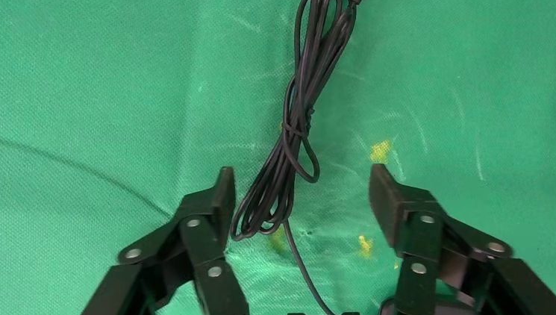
please estimate depth for the spot at (524, 221)
(a) 211 mm
(b) 109 mm
Answer: (a)
Along the viewing direction, how far away is the spot at (333, 301)?
(a) 186 mm
(b) 98 mm
Answer: (a)
Tell which is farther away: the spot at (179, 4) or the spot at (460, 97).
(a) the spot at (179, 4)
(b) the spot at (460, 97)
Answer: (b)
In this image, which is closer: the spot at (317, 36) or the spot at (266, 263)?
(a) the spot at (317, 36)
(b) the spot at (266, 263)
Answer: (a)
Work out how far the spot at (48, 48) is from the camera's viewpoint.
(a) 309 mm
(b) 654 mm
(c) 146 mm
Answer: (c)
